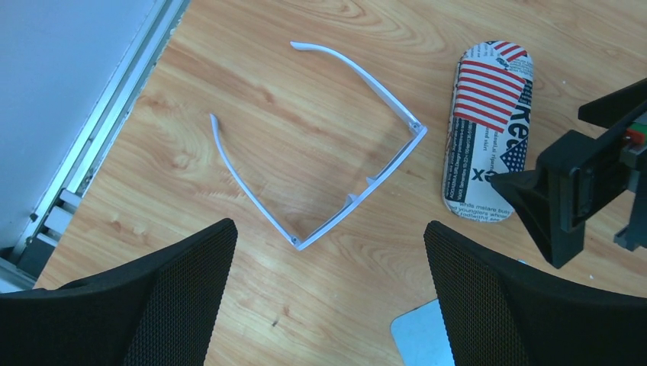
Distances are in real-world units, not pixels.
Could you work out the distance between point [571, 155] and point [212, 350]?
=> 305 millimeters
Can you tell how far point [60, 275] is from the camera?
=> 300 millimeters
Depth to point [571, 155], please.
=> 144 millimeters
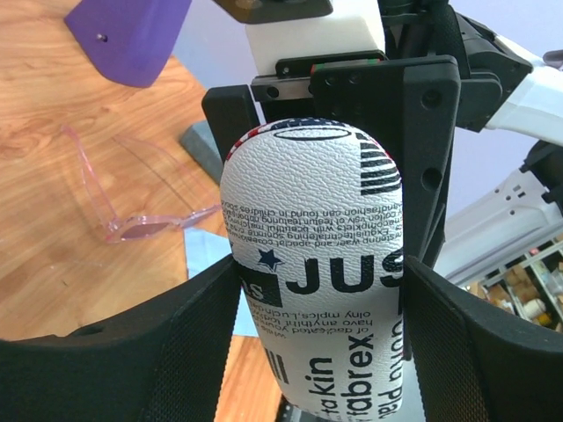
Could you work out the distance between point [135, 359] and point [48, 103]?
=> 454 millimeters
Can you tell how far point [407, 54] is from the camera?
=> 239 millimeters
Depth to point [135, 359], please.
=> 69 millimeters
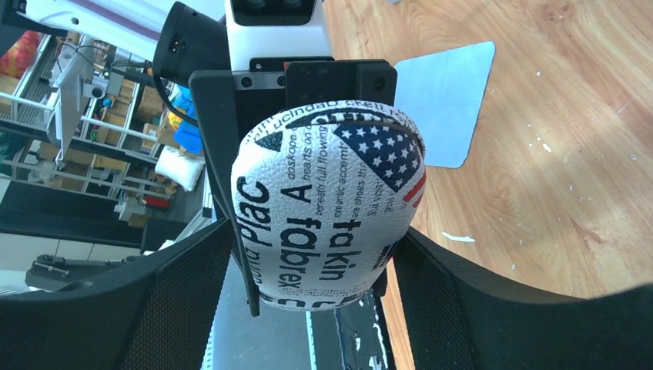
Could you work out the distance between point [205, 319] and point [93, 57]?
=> 1011 millimeters
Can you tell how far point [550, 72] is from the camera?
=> 280 millimeters
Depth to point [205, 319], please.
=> 117 millimeters
